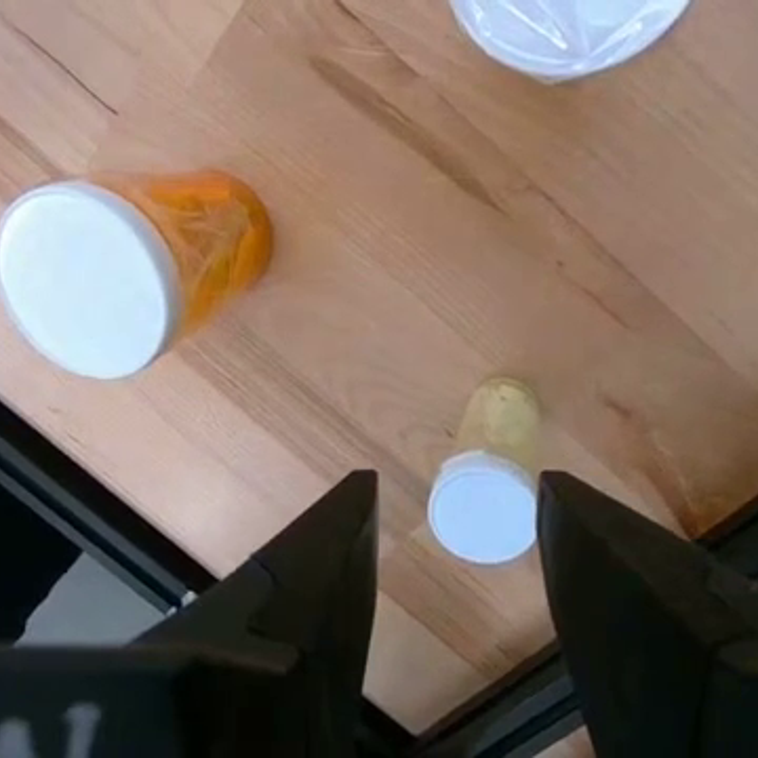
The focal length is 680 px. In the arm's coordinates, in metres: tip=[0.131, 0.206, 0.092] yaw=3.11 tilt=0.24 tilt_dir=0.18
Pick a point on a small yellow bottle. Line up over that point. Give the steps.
Small yellow bottle: pixel (483, 506)
Where the gripper would land: (519, 311)
Offset right in the picture ~ -0.001 m
Offset up in the picture ~ -0.027 m
Picture right, in the arm's axes = (cos(yaw), sin(yaw)) = (cos(3.11), sin(3.11)) = (-1.000, 0.032)
Picture up, in the arm's axes = (-sin(yaw), cos(yaw)) = (-0.032, -1.000)
Move = offset right * picture right + offset up * picture up = -0.001 * (-1.000, 0.032) + (-0.027) * (-0.032, -1.000) = (0.002, 0.027) m
New position = tip + move = (0.131, 0.206) + (0.002, 0.027) = (0.133, 0.233) m
Distance to move = sqrt(0.002**2 + 0.027**2) = 0.027 m
Lined up before moving (within 0.02 m)? 0.027 >= 0.02, so no
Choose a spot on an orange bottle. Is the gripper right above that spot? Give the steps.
Orange bottle: pixel (121, 266)
Where the gripper would land: (519, 311)
Offset right in the picture ~ -0.080 m
Offset up in the picture ~ 0.025 m
Picture right, in the arm's axes = (cos(yaw), sin(yaw)) = (cos(3.11), sin(3.11)) = (-1.000, 0.032)
Picture up, in the arm's axes = (-sin(yaw), cos(yaw)) = (-0.032, -1.000)
Move = offset right * picture right + offset up * picture up = -0.080 * (-1.000, 0.032) + 0.025 * (-0.032, -1.000) = (0.079, -0.028) m
New position = tip + move = (0.131, 0.206) + (0.079, -0.028) = (0.210, 0.178) m
Distance to move = sqrt(0.079**2 + (-0.028)**2) = 0.084 m
Lined up (within 0.02 m)? 0.084 >= 0.02, so no
